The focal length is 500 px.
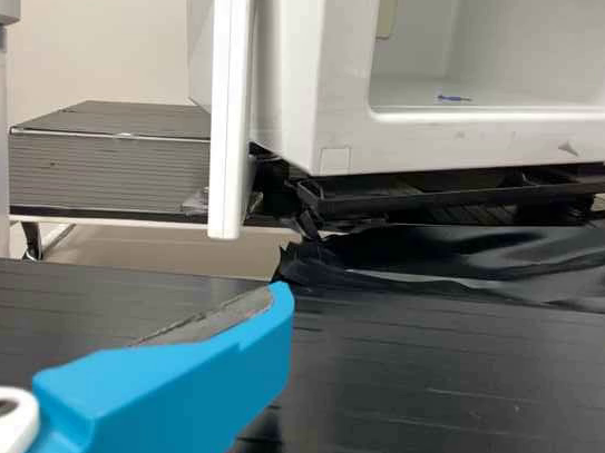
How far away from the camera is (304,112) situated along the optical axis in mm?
276

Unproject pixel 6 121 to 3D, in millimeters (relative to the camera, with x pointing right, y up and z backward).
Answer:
(-182, 64, -303)

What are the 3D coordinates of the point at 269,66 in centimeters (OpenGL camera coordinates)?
(-2.1, 10.1, -31.6)

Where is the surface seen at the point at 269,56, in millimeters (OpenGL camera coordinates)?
(-21, 107, -315)

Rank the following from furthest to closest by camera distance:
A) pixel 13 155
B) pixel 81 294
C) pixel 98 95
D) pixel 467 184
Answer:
pixel 98 95 → pixel 13 155 → pixel 467 184 → pixel 81 294

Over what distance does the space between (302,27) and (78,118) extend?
0.519 meters

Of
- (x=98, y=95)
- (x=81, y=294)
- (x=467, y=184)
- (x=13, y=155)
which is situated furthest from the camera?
(x=98, y=95)

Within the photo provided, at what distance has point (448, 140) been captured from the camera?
0.297m

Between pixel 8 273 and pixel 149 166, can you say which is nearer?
pixel 8 273

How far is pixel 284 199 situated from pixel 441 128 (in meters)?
0.127

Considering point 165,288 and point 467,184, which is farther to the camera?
point 467,184

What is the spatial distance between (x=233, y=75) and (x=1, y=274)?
16.4 cm

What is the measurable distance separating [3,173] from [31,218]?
4.2 centimetres

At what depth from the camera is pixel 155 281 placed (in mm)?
254

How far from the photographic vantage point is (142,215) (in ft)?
1.139

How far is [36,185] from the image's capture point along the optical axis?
39.8 centimetres

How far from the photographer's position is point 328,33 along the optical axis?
25.3 centimetres

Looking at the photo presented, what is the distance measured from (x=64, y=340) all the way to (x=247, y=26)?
0.635 feet

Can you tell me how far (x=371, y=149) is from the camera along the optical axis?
0.283m

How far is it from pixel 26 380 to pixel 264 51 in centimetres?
23.3

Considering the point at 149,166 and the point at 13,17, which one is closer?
the point at 13,17

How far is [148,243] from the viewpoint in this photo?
34.0 cm

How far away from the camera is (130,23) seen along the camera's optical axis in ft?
3.063
